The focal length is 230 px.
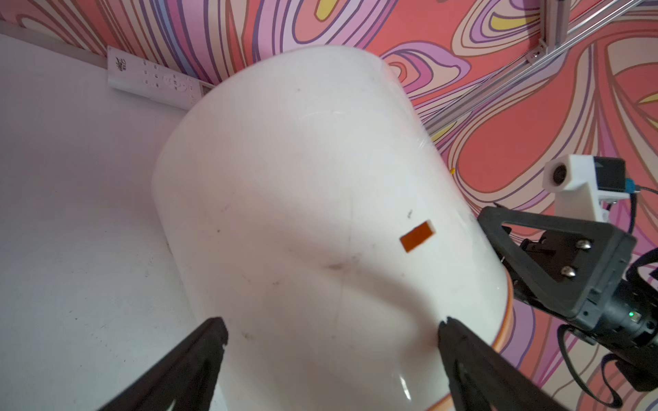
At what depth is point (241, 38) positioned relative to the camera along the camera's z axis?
32.8 cm

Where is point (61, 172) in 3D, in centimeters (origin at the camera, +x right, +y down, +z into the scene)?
(-24.8, -2.5, 21.1)

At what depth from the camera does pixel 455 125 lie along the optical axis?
2.097 ft

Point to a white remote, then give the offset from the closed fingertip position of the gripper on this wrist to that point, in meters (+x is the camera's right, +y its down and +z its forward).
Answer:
(152, 80), offset (-0.222, -0.191, 0.190)

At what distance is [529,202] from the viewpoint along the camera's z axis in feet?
1.703

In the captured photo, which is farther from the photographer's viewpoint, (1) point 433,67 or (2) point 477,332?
(1) point 433,67

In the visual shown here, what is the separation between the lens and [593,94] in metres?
0.463

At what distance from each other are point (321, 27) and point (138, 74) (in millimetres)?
252

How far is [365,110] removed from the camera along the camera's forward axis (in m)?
0.118

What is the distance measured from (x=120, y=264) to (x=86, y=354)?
0.067m

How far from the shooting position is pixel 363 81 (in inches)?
4.88

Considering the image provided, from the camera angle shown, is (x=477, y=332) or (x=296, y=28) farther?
(x=296, y=28)

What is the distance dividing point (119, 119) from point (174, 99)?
0.066 metres

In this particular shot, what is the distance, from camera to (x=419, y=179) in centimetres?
11.6

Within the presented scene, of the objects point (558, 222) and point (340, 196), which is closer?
point (340, 196)

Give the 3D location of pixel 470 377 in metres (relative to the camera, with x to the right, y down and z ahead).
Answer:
(0.047, 0.055, 0.077)

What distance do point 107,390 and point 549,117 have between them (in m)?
0.795

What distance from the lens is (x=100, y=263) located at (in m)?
0.205
